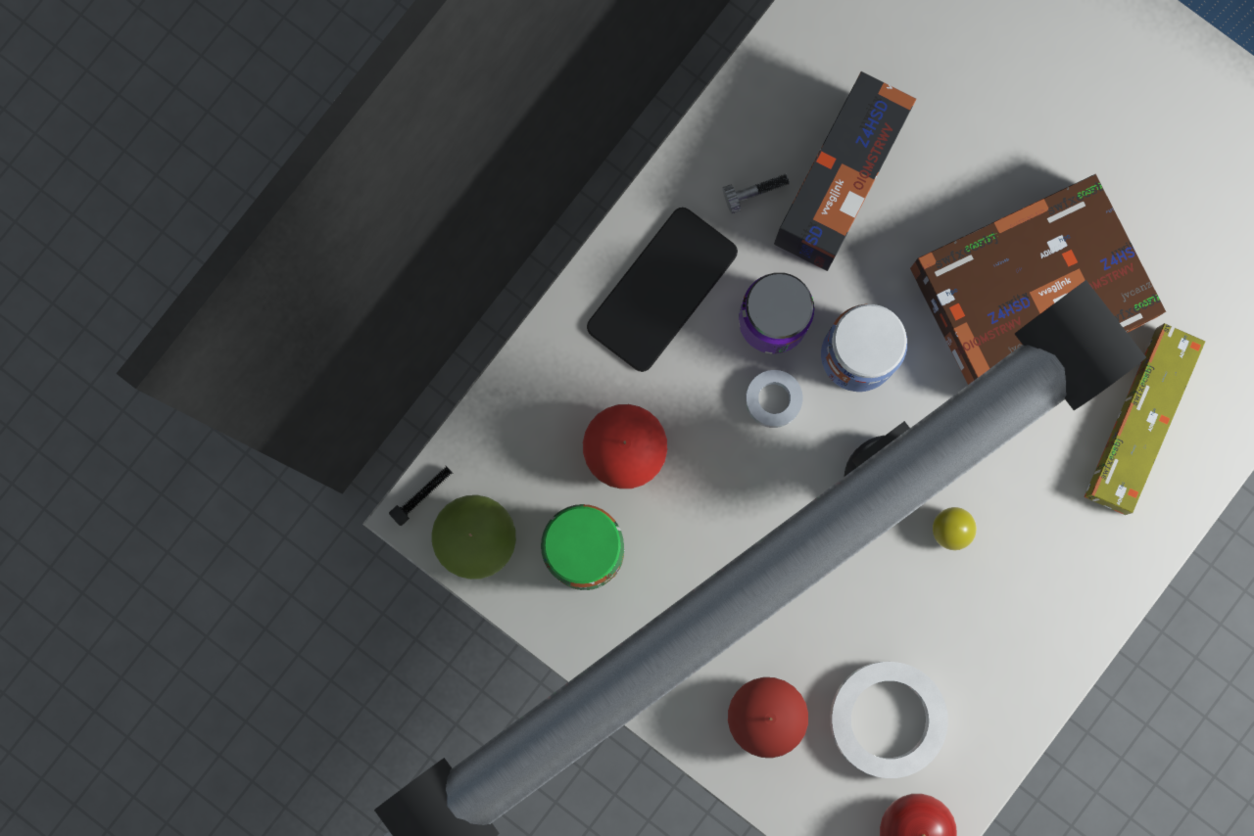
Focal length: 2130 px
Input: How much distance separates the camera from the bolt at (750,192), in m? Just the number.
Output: 2.13
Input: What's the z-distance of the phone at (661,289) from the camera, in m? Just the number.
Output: 2.13
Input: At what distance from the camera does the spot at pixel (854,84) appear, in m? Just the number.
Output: 2.07
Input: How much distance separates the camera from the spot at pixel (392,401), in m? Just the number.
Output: 2.73
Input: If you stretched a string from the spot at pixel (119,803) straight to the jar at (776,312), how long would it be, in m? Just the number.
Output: 1.29
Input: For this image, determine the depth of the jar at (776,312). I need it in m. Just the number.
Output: 2.04
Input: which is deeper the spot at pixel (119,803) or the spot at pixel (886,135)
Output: spot at pixel (119,803)
